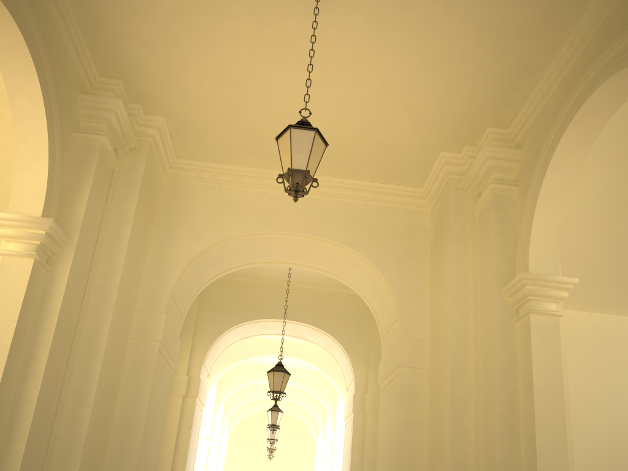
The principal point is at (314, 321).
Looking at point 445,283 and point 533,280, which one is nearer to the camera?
point 533,280

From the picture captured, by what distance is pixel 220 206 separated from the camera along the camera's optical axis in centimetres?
873

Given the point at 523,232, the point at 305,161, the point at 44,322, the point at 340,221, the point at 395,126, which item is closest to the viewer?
the point at 305,161

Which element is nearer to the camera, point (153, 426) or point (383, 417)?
point (153, 426)

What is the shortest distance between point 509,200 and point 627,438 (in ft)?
28.2

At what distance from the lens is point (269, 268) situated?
1251cm

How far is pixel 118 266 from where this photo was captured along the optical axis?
7206 mm

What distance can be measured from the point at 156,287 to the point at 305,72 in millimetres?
3763

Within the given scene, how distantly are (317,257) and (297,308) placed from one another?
376 cm

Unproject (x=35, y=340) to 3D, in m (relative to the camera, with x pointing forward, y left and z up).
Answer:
(6.03, 3.13, -0.21)

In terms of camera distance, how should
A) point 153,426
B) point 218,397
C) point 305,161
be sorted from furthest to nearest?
1. point 218,397
2. point 153,426
3. point 305,161

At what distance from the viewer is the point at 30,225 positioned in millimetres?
5950

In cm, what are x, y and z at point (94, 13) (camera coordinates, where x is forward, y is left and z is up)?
(616, 251, 352)

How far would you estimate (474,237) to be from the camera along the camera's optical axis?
7.61 m

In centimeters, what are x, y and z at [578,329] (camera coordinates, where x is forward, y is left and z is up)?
(1352, -664, -21)

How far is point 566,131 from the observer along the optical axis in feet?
19.0

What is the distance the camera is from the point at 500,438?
6.11m

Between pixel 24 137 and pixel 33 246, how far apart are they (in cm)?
122

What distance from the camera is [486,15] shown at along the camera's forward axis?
5746 millimetres

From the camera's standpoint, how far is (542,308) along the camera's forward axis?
6310 mm

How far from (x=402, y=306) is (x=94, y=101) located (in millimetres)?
5167

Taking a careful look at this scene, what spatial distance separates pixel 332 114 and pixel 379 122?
2.22 ft

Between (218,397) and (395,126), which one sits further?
(218,397)
